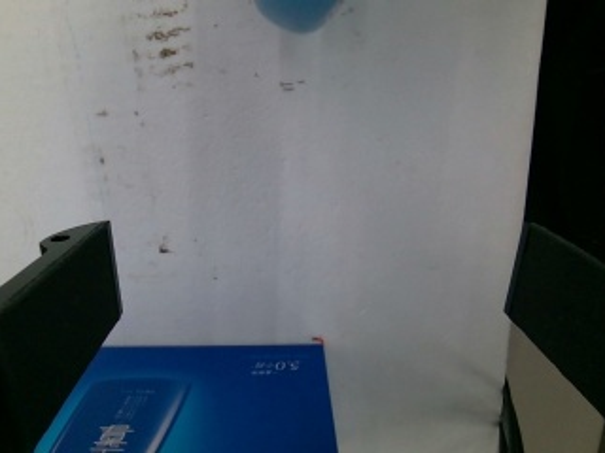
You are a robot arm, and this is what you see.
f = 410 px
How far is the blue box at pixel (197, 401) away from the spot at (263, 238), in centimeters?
11.6 cm

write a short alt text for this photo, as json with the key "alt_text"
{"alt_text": "view between two dark gripper fingers of a white surface, with a blue printed item at the bottom and a rounded blue object at the top edge"}

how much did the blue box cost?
can't tell from the photo

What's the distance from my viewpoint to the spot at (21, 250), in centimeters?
29.2 cm

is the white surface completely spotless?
no, it has some brown marks and specks on it.

